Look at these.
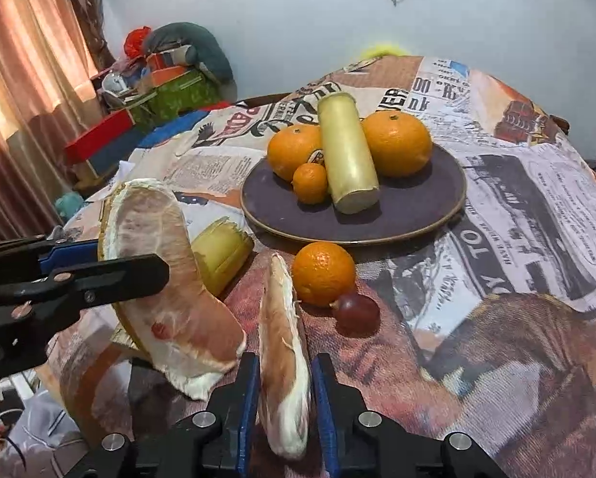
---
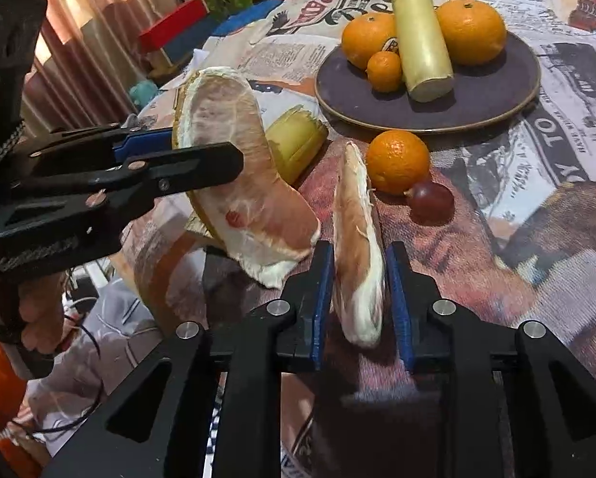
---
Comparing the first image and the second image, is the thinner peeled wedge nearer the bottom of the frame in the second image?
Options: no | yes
no

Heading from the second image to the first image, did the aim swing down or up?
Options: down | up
up

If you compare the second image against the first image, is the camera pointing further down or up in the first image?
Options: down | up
up

